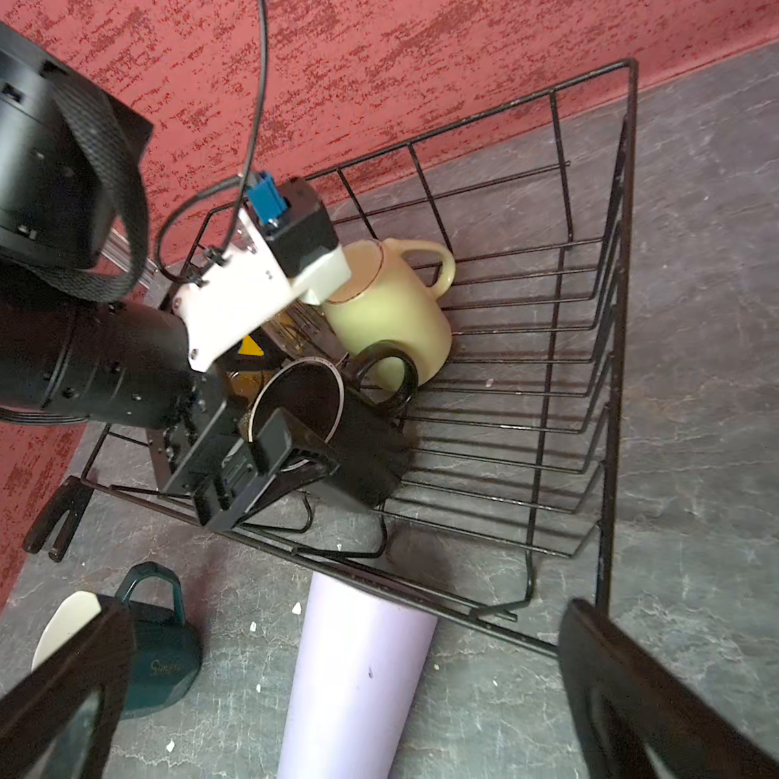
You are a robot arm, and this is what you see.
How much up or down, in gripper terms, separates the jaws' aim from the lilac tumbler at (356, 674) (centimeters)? down 16.4
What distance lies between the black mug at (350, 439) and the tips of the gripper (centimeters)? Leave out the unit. 19.0
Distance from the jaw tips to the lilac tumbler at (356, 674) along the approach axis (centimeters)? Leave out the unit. 9.2
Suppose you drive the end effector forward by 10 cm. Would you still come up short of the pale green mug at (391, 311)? Yep
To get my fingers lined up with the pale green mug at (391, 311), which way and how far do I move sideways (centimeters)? right 3.5
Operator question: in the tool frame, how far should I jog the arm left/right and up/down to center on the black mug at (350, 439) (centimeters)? right 0.6; down 7.0
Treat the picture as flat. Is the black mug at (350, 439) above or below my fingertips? Above
